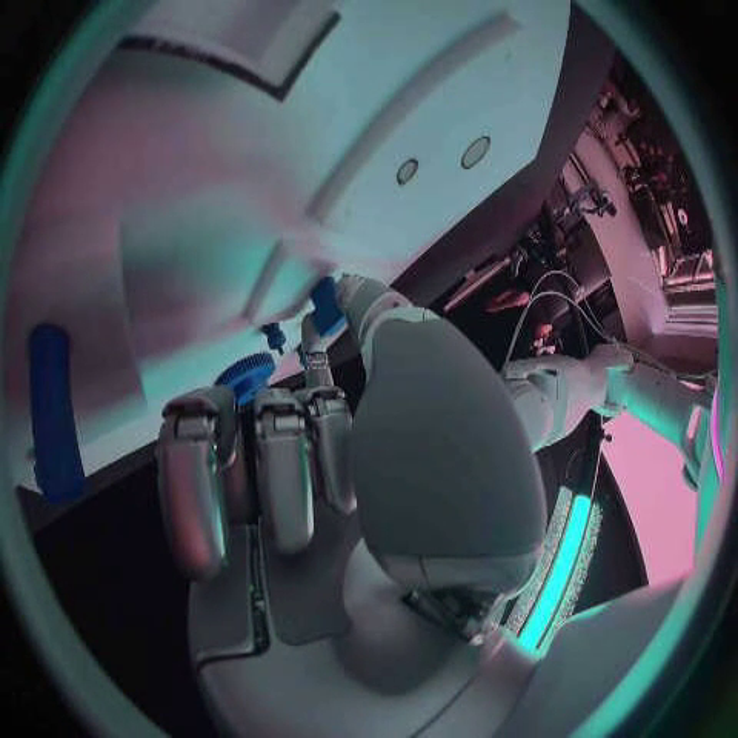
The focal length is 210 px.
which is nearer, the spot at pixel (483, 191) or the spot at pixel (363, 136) spot at pixel (363, 136)
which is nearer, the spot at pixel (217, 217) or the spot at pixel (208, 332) spot at pixel (217, 217)
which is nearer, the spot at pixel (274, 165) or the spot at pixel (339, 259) spot at pixel (274, 165)
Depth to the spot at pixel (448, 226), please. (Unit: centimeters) 16.8
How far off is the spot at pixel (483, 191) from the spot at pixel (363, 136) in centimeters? 13.5
